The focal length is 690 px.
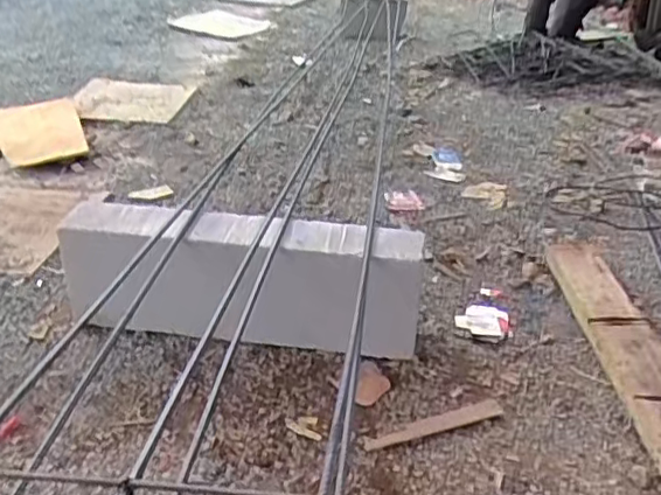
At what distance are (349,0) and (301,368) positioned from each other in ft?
4.80

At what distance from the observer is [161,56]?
2.35m

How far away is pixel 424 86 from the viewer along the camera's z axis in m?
2.34

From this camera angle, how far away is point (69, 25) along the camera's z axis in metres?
2.63

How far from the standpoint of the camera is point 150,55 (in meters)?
2.34

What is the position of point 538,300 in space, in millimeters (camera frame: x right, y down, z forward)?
(414, 105, 1376)

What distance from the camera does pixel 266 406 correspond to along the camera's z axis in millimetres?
1050

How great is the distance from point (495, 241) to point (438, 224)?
0.14m

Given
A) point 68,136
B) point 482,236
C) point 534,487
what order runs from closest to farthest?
point 534,487 → point 482,236 → point 68,136

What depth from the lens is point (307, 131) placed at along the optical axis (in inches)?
75.14

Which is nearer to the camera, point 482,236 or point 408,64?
point 482,236

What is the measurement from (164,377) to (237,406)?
129 mm

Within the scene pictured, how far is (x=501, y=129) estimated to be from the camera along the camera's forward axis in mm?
2228

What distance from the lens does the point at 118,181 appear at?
5.319 feet

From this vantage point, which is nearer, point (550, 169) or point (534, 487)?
point (534, 487)

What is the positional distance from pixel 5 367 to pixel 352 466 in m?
0.57

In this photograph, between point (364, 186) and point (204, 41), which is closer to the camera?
point (364, 186)

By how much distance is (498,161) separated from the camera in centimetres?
195.4

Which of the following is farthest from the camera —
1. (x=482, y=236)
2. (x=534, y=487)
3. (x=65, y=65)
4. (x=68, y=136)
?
(x=65, y=65)

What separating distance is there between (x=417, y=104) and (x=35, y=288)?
1.34 meters

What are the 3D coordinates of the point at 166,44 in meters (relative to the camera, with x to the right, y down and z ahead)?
(-0.576, -0.712, 2.434)

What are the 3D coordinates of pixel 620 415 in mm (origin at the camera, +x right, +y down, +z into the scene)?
(450, 260, 1075)

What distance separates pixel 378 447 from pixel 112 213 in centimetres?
55.9
